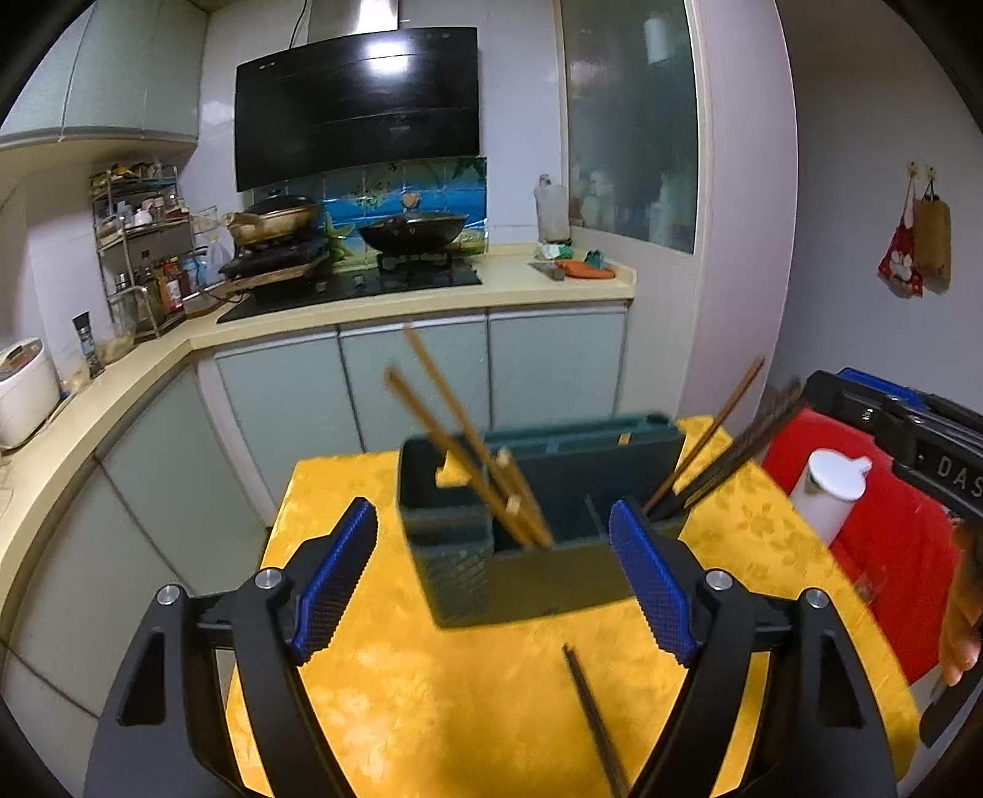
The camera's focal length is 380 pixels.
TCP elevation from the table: 220 mm.
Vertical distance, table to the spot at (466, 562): 110 mm.
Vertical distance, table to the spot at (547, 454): 161 mm.
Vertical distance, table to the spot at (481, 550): 122 mm.
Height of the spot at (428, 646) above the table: 0 mm.
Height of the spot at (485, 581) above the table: 83 mm.
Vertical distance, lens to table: 317 mm.
